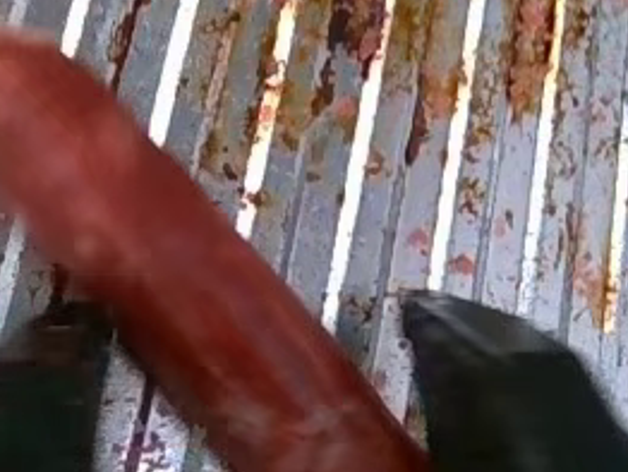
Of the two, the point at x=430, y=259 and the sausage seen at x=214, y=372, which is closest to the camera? The sausage seen at x=214, y=372
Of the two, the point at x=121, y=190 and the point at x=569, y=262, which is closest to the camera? The point at x=121, y=190
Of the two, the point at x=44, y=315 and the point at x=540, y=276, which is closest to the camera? The point at x=44, y=315
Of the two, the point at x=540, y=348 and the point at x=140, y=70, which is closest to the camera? The point at x=540, y=348
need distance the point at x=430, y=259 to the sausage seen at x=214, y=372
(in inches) 1.4in
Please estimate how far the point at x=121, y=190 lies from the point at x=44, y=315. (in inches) 0.6in
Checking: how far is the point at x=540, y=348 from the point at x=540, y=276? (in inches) 1.7in
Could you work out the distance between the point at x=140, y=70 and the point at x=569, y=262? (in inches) 2.4in
